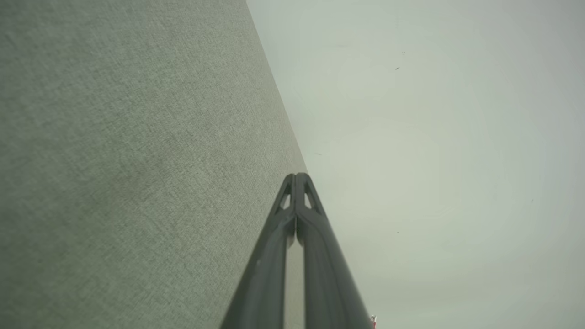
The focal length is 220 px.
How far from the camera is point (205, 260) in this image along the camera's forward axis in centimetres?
18.9

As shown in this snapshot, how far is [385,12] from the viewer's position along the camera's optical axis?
412 millimetres

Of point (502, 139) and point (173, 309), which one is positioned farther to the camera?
point (502, 139)

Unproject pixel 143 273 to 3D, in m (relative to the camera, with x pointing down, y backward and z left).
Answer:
(0.065, -0.141, 0.098)

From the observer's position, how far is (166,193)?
0.164m

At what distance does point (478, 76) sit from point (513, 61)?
0.068 meters

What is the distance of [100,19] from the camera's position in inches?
5.46

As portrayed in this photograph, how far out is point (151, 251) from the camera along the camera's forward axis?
0.148m

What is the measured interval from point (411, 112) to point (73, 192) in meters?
0.545

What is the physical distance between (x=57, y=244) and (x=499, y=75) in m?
0.661

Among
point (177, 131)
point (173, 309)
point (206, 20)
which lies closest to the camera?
point (173, 309)

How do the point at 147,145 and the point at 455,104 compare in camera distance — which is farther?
the point at 455,104

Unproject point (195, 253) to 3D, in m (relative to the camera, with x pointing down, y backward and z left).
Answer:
(0.066, -0.180, 0.080)

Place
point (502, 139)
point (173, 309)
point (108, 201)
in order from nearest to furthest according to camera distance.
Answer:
point (108, 201) < point (173, 309) < point (502, 139)

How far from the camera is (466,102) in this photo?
451mm

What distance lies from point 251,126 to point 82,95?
200 millimetres

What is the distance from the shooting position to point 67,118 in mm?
114

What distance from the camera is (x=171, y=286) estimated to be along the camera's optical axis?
0.157 m

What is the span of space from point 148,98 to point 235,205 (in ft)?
0.418

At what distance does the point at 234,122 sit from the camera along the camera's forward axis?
270 millimetres

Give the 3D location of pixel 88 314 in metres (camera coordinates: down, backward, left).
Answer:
(0.075, -0.111, 0.110)

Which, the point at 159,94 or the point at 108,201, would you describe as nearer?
the point at 108,201

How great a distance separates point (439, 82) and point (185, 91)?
48.5 centimetres
